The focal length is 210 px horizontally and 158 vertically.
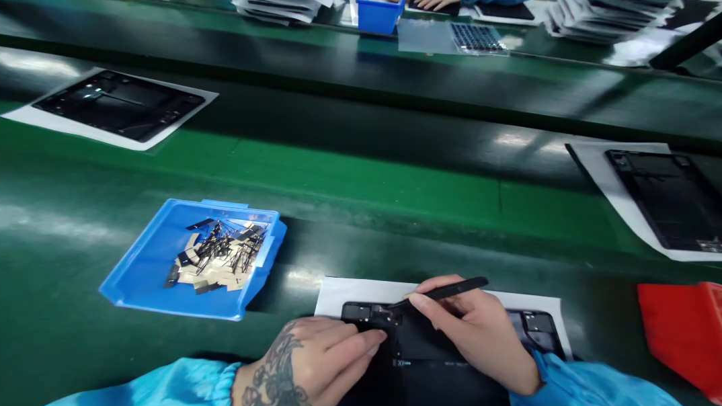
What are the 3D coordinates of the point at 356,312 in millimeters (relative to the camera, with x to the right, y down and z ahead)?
(-5, 160, 243)

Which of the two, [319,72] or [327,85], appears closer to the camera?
[327,85]

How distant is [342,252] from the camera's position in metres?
0.277

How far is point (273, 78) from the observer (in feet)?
1.368

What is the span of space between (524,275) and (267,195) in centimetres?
37.7

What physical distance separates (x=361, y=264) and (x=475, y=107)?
469mm

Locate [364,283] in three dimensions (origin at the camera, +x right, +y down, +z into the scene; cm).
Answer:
(0.4, 12.7, 25.8)

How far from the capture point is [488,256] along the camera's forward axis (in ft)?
0.940

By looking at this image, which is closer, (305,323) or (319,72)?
(305,323)

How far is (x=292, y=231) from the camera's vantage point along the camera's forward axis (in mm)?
290

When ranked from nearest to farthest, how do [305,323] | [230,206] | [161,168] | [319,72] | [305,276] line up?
1. [305,323]
2. [230,206]
3. [305,276]
4. [161,168]
5. [319,72]

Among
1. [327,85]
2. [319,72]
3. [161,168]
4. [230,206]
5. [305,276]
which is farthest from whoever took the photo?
[319,72]

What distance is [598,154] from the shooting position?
1.307ft

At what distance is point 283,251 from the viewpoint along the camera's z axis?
0.916 feet

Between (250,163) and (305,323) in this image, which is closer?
(305,323)

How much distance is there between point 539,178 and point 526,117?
19.5cm

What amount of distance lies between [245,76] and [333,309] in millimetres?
562

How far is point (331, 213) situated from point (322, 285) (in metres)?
0.118

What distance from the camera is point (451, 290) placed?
0.207 metres

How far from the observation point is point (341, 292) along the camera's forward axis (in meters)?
0.253

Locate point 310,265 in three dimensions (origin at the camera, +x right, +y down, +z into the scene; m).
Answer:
(-0.063, 0.103, 0.271)

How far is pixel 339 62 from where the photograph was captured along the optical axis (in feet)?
2.023

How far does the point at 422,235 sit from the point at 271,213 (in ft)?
0.642
